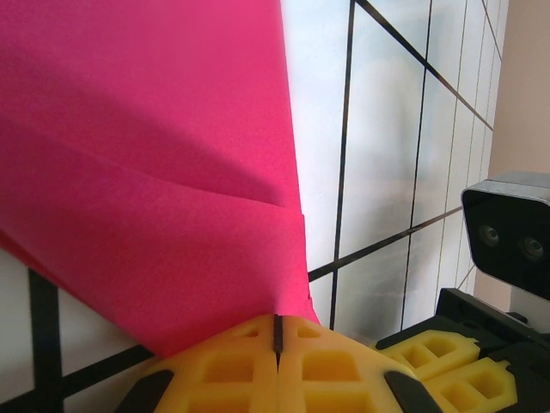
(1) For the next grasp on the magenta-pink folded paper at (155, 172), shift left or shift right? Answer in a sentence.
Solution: It's left for the magenta-pink folded paper at (155, 172).
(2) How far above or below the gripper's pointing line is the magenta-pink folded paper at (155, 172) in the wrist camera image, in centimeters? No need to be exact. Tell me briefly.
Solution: A correction of 5 centimeters up.
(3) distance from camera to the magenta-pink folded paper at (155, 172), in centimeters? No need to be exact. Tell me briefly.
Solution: 6 centimeters, roughly.
